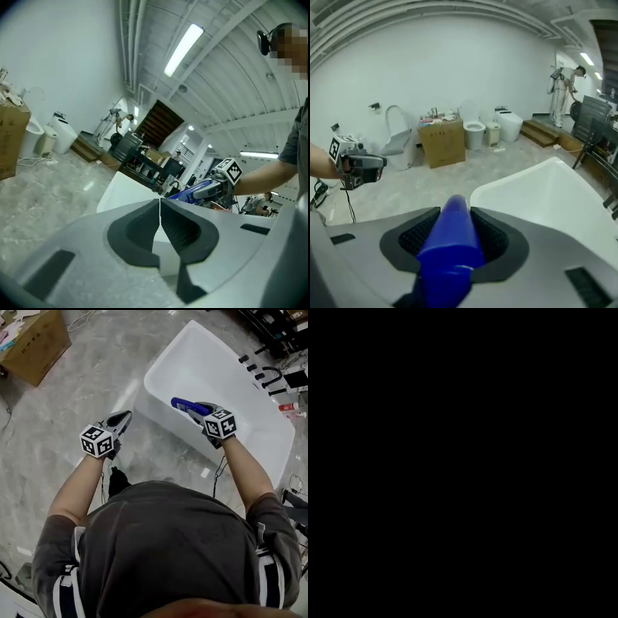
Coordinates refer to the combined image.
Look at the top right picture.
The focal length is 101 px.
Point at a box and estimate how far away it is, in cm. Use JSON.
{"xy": [442, 142], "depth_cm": 128.4}
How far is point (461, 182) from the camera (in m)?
1.233
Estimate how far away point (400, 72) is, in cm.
122.4
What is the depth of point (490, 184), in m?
0.492
